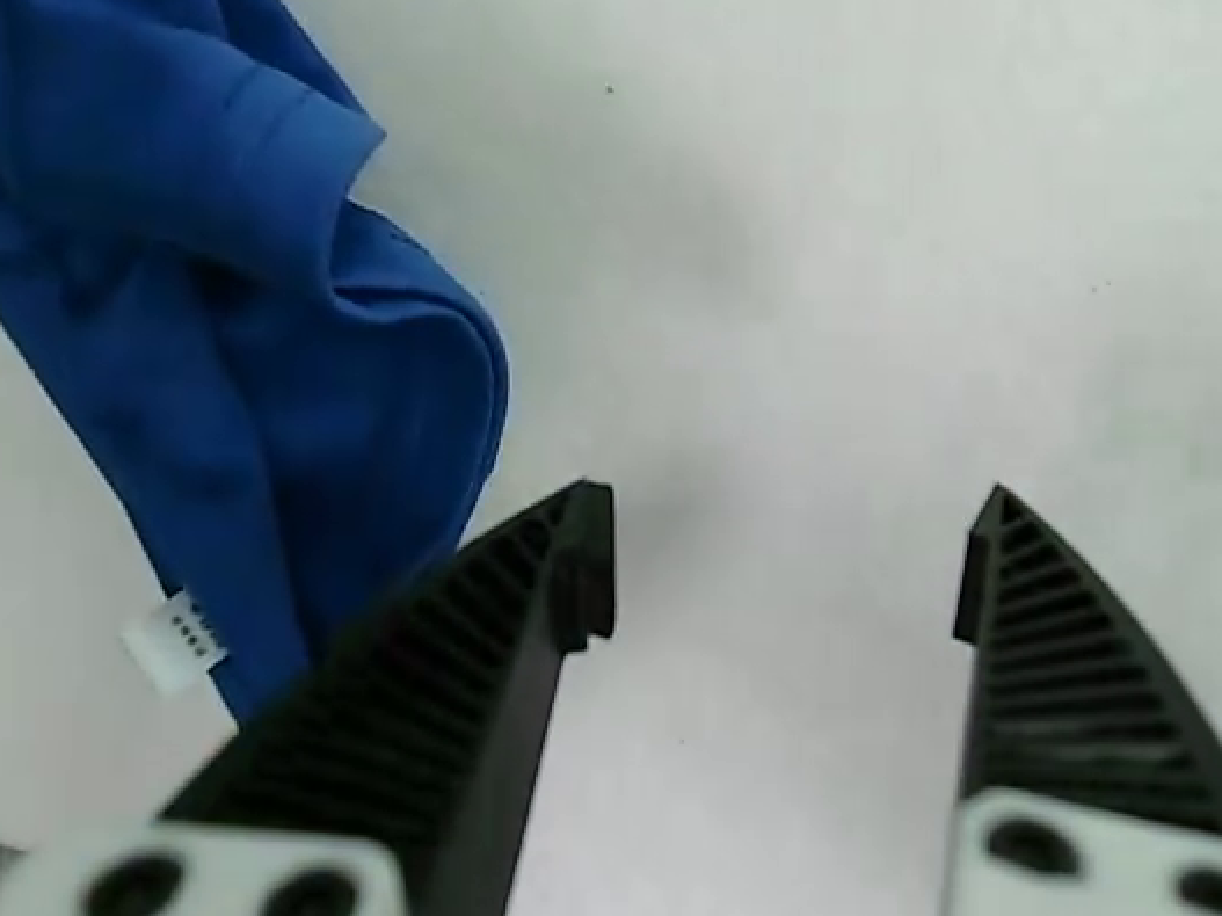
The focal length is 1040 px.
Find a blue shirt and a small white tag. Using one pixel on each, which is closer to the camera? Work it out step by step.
Blue shirt: pixel (202, 230), depth ≈ 13.7 cm
Small white tag: pixel (175, 636), depth ≈ 17.1 cm
Compare the depths: 13.7 < 17.1
Closer to the camera: blue shirt
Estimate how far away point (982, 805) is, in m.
0.078
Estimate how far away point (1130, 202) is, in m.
0.152
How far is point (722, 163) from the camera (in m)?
0.163
